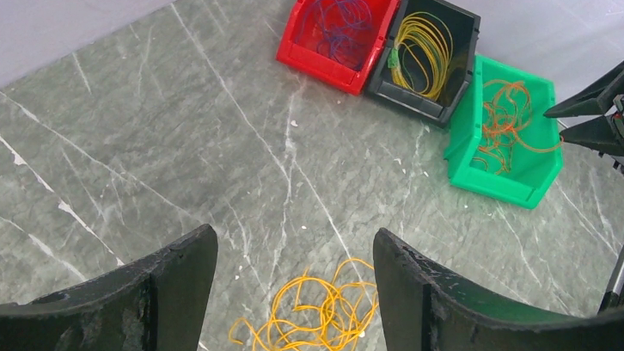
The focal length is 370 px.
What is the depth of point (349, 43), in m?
0.548
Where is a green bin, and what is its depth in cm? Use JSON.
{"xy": [518, 187], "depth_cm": 46.8}
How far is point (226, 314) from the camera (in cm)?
37.4
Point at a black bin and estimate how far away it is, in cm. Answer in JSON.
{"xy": [458, 18], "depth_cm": 54.4}
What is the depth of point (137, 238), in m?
0.384
